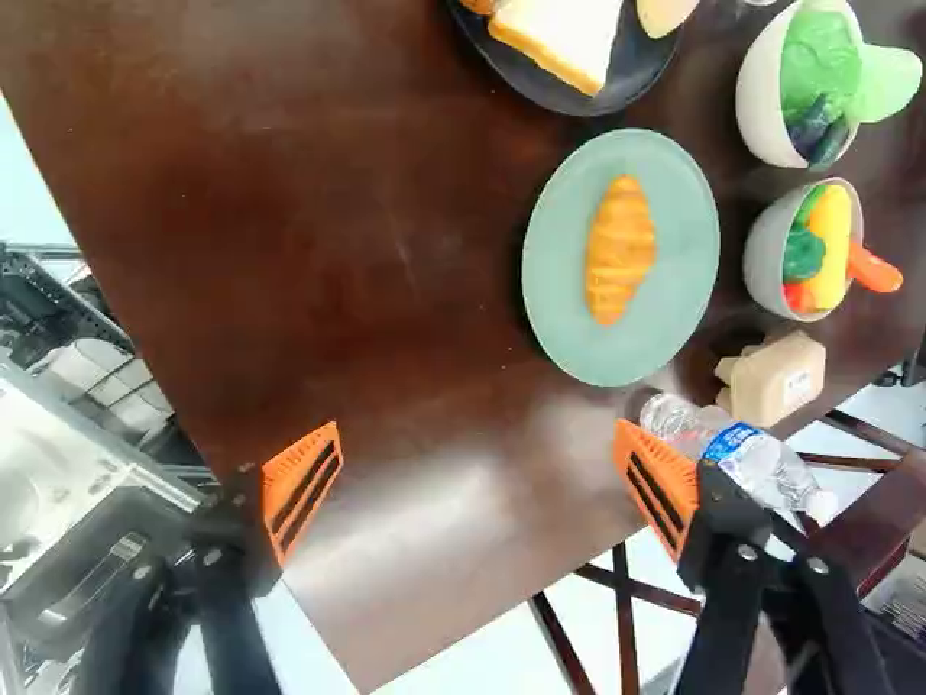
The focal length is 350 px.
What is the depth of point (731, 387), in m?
0.46
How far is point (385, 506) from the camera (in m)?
0.35
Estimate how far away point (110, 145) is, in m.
0.22
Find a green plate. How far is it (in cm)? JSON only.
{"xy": [557, 277], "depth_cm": 35.5}
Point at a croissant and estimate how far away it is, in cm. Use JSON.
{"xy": [621, 251], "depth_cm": 33.1}
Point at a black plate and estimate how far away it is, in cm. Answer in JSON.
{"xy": [637, 76], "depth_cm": 32.7}
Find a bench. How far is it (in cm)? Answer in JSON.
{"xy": [219, 261], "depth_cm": 25.3}
